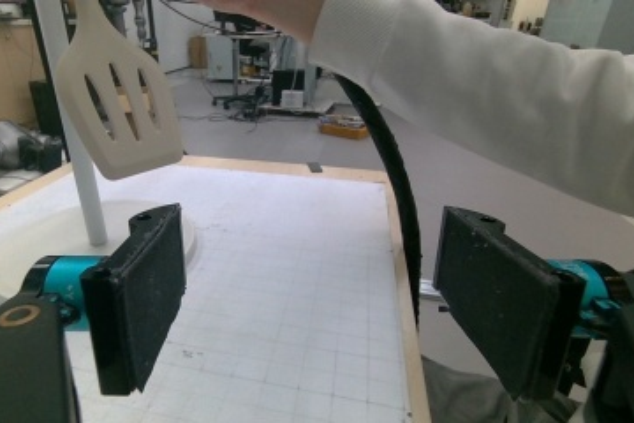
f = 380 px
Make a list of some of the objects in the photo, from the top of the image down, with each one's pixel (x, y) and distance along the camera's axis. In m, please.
1. cardboard box: [198, 53], 4.949 m
2. beige slotted spatula: [117, 99], 0.262 m
3. cardboard box: [347, 127], 3.091 m

